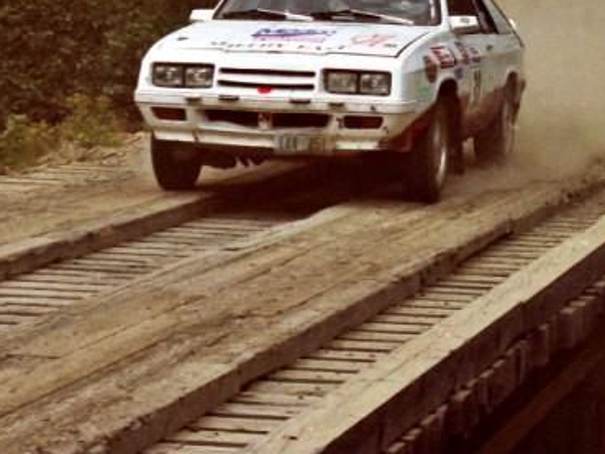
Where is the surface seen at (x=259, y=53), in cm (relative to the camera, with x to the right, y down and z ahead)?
(-26, -108, 1290)

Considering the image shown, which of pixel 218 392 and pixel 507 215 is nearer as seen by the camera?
pixel 218 392

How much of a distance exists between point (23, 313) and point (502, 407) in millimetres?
3860

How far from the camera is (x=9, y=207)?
42.8 ft

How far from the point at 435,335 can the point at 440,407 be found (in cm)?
61

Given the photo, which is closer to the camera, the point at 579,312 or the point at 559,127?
the point at 579,312

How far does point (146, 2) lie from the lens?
28.2m

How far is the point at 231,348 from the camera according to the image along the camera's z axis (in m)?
8.20

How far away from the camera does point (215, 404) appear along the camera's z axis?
24.7 ft

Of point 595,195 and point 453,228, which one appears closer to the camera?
point 453,228

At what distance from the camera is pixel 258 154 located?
42.9 ft

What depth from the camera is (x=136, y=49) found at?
2472cm

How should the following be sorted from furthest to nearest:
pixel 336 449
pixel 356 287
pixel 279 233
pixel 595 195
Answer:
1. pixel 595 195
2. pixel 279 233
3. pixel 356 287
4. pixel 336 449

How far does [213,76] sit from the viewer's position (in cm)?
1286

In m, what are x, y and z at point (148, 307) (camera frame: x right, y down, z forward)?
(-0.69, 0.36, 9.27)

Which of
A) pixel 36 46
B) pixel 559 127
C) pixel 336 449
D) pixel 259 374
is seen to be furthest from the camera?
pixel 36 46

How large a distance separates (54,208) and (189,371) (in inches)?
213

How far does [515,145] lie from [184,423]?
11.0 m

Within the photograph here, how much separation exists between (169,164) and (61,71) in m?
14.3

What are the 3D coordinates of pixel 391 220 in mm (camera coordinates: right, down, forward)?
(532, -40, 12594)

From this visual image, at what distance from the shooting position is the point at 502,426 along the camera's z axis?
1206cm

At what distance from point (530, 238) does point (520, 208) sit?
0.74 m

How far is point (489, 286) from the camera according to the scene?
421 inches
